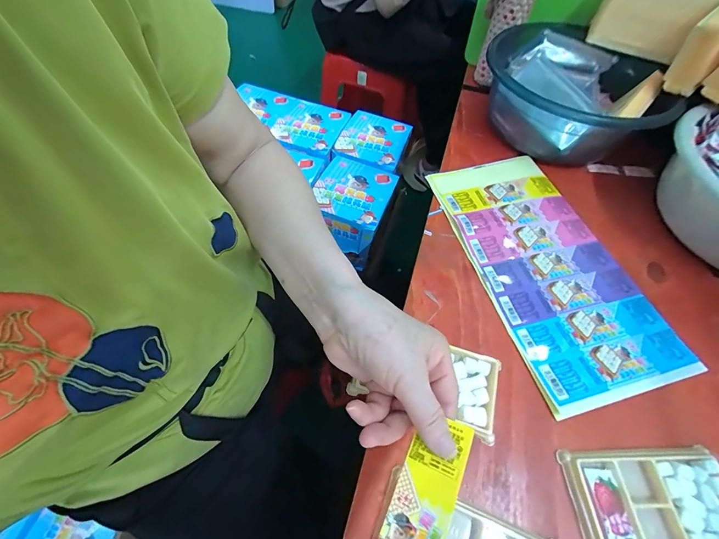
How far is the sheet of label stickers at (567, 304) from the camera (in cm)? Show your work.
Opposite edges: (501, 160), (633, 397)
True span ≈ 33.1 cm
Apparent span = √((633 - 501)² + (397 - 160)²) = 271 px
Focal length ≈ 320 px
Distance from the camera = focal length · true span / apparent span = 320 · 33.1 / 271 = 39.1 cm
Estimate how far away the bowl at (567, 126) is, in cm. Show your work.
Opposite edges: (489, 101), (687, 102)
True span ≈ 30.3 cm
Apparent span = √((687 - 489)² + (102 - 101)²) = 198 px
Distance from the camera = focal length · true span / apparent span = 320 · 30.3 / 198 = 49.0 cm
